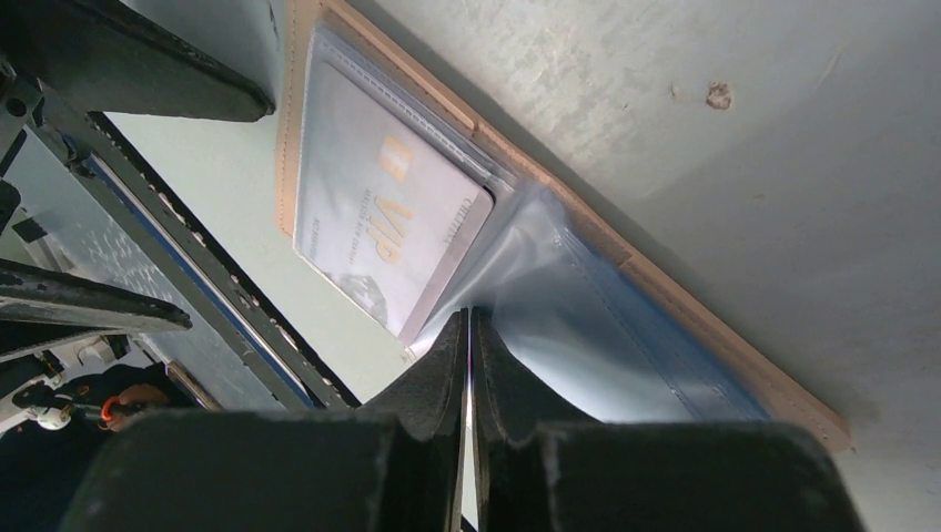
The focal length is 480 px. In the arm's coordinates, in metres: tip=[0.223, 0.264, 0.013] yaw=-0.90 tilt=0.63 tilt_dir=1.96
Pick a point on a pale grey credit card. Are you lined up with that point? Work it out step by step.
Pale grey credit card: pixel (393, 210)
Spot straight below the gripper: (476, 312)
Offset right in the picture ~ -0.019 m
Offset up in the picture ~ 0.038 m
Picture right, in the arm's axes = (cos(yaw), sin(yaw)) = (cos(-0.90), sin(-0.90)) = (0.622, -0.783)
Picture up, in the arm's axes = (-sin(yaw), cos(yaw)) = (0.783, 0.622)
Move = offset right * picture right + offset up * picture up = -0.019 * (0.622, -0.783) + 0.038 * (0.783, 0.622) = (0.018, 0.039) m
New position = tip + move = (0.223, 0.264) + (0.018, 0.039) = (0.241, 0.303) m
Length of the move = sqrt(0.018**2 + 0.039**2) = 0.043 m
Lined up (within 0.02 m)? 0.043 >= 0.02, so no
